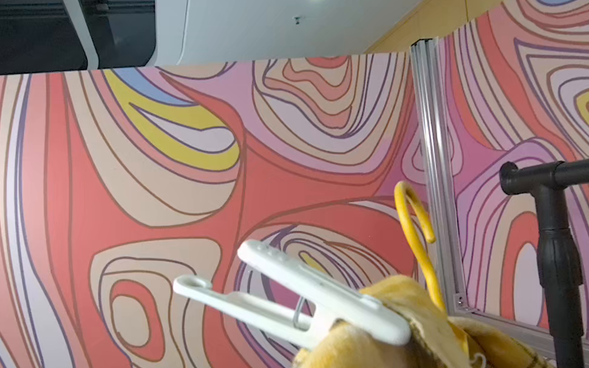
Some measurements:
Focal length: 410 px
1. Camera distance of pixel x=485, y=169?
Depth: 71.2 centimeters.
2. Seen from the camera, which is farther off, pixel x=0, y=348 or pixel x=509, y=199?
Pixel x=509, y=199 is deeper.
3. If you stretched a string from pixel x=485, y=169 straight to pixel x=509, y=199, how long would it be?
6.4 centimeters
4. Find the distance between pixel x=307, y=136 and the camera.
Looks like 73.4 centimeters.
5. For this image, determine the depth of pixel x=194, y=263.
The depth is 65.0 centimeters.
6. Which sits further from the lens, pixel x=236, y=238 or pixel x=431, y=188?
I think pixel x=431, y=188.
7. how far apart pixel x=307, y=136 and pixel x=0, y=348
It's about 56.3 centimeters.
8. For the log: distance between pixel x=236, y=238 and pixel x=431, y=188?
Close to 38.7 centimeters.
